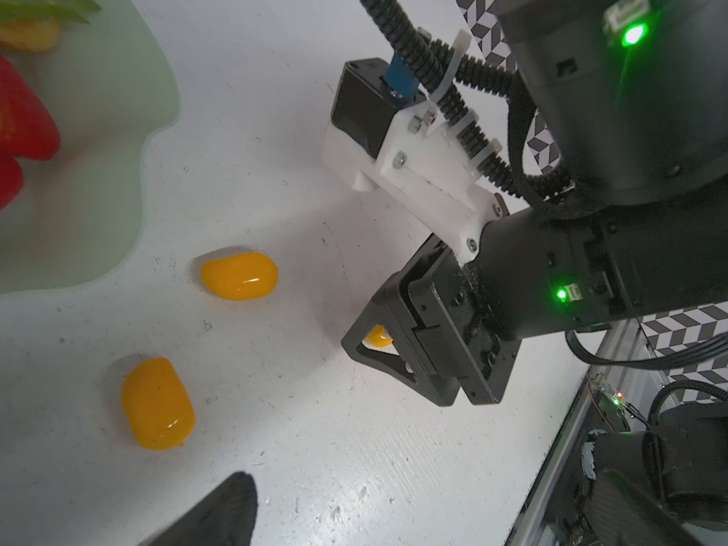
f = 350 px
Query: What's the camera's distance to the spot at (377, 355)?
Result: It's about 20.0 cm away.
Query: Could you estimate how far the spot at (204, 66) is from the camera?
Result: Roughly 25.2 cm.
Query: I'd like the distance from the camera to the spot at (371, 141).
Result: The spot at (371, 141) sits about 15.1 cm away.
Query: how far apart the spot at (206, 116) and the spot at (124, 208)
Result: Around 11.9 cm, point to point.
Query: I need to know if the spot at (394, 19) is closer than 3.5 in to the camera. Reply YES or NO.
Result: NO
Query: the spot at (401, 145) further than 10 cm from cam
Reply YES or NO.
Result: YES
